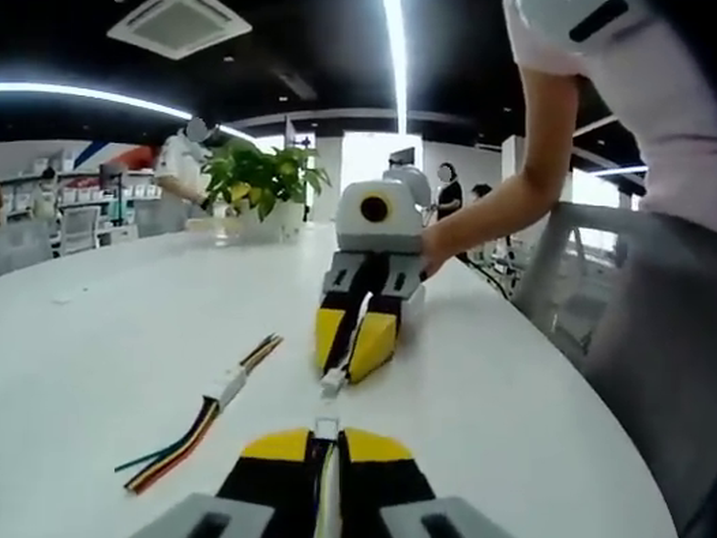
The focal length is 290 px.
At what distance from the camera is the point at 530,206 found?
34.2cm

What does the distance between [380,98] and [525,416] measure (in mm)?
5181

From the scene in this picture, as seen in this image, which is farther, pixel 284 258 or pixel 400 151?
pixel 400 151

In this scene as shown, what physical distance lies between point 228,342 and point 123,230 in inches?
129.55

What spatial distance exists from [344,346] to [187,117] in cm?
548.3

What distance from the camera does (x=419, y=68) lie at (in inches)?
124.32

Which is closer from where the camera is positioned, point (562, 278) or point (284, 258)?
point (562, 278)

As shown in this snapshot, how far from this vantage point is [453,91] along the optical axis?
364.9 cm

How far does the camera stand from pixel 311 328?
239mm

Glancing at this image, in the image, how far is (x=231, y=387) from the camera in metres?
0.136

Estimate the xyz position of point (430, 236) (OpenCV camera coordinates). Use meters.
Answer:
(0.084, -0.039, 0.329)

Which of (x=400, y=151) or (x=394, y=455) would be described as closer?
(x=394, y=455)

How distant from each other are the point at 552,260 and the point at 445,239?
6.23 inches

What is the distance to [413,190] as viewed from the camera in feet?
0.795

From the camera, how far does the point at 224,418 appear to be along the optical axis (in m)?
0.117

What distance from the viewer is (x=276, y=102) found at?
4475 mm

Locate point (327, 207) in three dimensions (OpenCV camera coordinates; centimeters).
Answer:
(-61.1, -125.8, 576.8)

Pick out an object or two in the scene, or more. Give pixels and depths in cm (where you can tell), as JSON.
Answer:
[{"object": "white worktop", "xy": [60, 353]}, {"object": "white plug", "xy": [327, 429], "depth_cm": 11.9}, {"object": "potted plant", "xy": [262, 184], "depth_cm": 73.4}]
